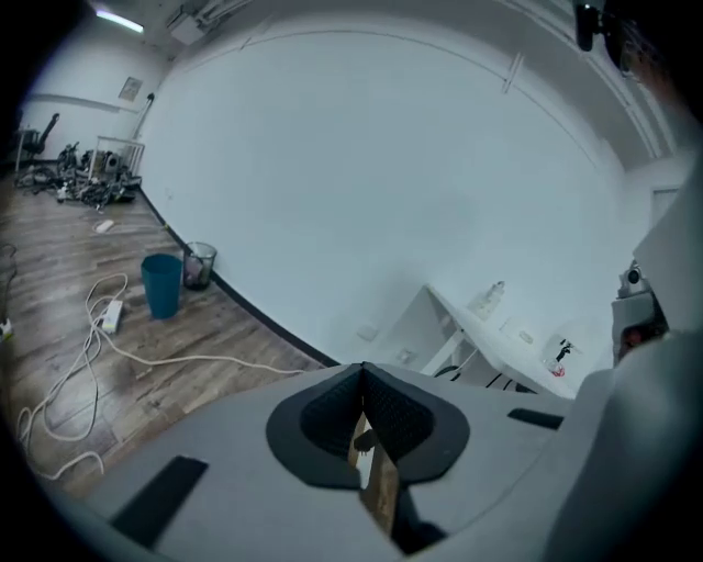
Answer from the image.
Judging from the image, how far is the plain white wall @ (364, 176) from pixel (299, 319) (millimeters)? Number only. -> 888
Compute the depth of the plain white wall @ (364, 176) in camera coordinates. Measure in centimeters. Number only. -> 74.1
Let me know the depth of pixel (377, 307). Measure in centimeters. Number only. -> 86.8
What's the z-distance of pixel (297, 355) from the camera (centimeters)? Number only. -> 98.5
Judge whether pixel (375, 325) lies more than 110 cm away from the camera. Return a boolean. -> false
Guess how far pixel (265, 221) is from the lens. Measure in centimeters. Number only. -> 89.7
